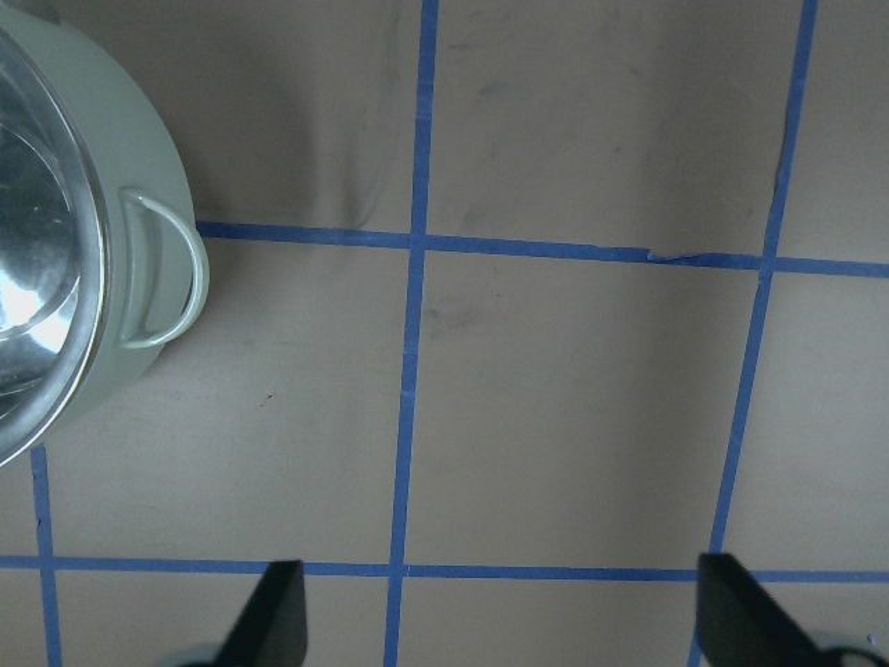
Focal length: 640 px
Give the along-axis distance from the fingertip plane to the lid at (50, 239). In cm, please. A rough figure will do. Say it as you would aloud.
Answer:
Twenty-one centimetres.
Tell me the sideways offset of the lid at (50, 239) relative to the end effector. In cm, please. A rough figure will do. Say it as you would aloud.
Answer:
Left twenty-four centimetres.
